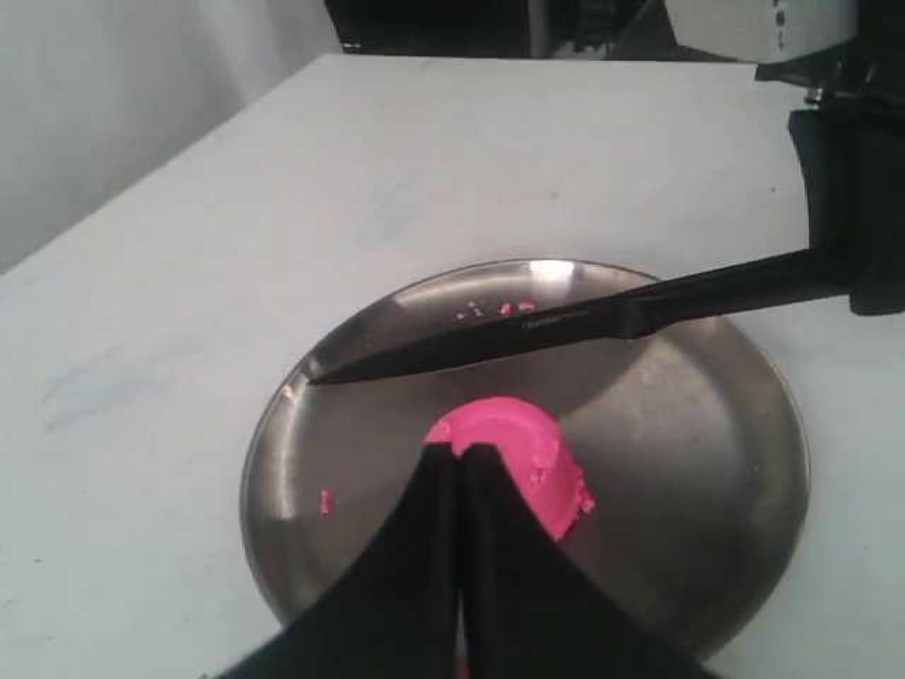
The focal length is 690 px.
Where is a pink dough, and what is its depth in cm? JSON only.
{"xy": [532, 446], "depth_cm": 30.0}
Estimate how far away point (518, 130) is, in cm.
61.0
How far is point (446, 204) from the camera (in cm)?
54.0
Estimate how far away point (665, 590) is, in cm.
27.5
